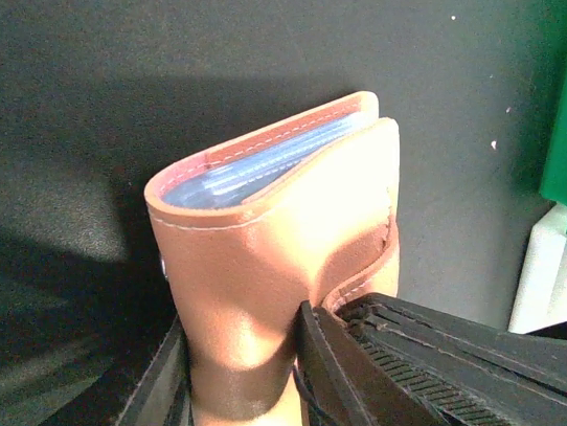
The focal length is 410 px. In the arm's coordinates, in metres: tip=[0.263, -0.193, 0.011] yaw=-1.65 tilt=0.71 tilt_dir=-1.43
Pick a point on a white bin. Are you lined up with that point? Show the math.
White bin: at (545, 276)
Spot straight below the gripper: (245, 327)
Offset right in the image ≈ 0.251 m
Offset up in the image ≈ -0.078 m (measured parallel to the ground, though from here the point appears above the landing spot)
Image right, in the arm's axes = (cos(yaw), sin(yaw)) = (cos(-1.65), sin(-1.65)) = (-0.079, -0.997)
Image up, in the arm's axes = (-sin(yaw), cos(yaw)) = (0.997, -0.079)
Move = offset right · image right + offset up · image up = 0.251 · (-0.079, -0.997) + (-0.078) · (0.997, -0.079) = (-0.098, -0.244) m
New position = tip + move = (0.263, -0.193) + (-0.098, -0.244) = (0.165, -0.437) m
Length of the move = √((-0.098)² + (-0.244)²) = 0.263 m
Lined up (within 0.02 m)? 0.263 ≥ 0.02, so no
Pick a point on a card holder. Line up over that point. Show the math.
Card holder: at (273, 233)
Spot straight below the gripper: (245, 327)
Offset right in the image ≈ -0.002 m
Offset up in the image ≈ 0.028 m
Image right, in the arm's axes = (cos(yaw), sin(yaw)) = (cos(-1.65), sin(-1.65)) = (-0.079, -0.997)
Image up, in the arm's axes = (-sin(yaw), cos(yaw)) = (0.997, -0.079)
Move = offset right · image right + offset up · image up = -0.002 · (-0.079, -0.997) + 0.028 · (0.997, -0.079) = (0.028, 0.000) m
New position = tip + move = (0.263, -0.193) + (0.028, 0.000) = (0.291, -0.193) m
Length of the move = √(0.028² + 0.000²) = 0.028 m
Lined up to begin with (within 0.02 m)? 0.028 ≥ 0.02, so no
